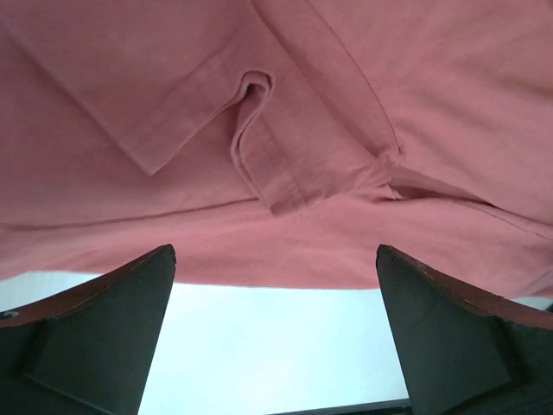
How much farther from the camera is the surface at <176, 233> than the surface at <487, 296>? Round it.
Depth difference is 11 cm.
Guess how far the surface at <435, 368> is from the lens. Round it.
9 cm, roughly.
Is it the surface at <19, 258> or the surface at <201, 272> that's closer to the camera?
Going with the surface at <19, 258>.
How far is the surface at <215, 125> from me, looking through this camera? Round it.
18 cm.
